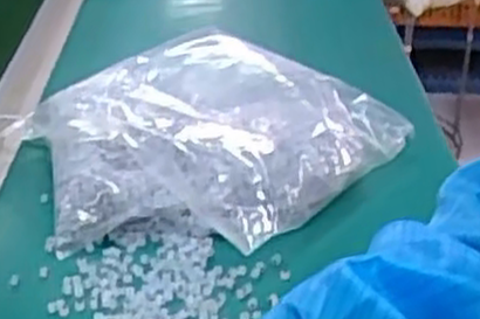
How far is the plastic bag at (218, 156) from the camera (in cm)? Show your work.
Edges: (54, 244), (400, 113)
Real size ~ 23.8 cm
Apparent size = sqrt((400 - 54)**2 + (244 - 113)**2) = 370 px
Focal length ~ 920 px
Depth = focal length * real size / apparent size = 920 * 23.8 / 370 = 59.2 cm
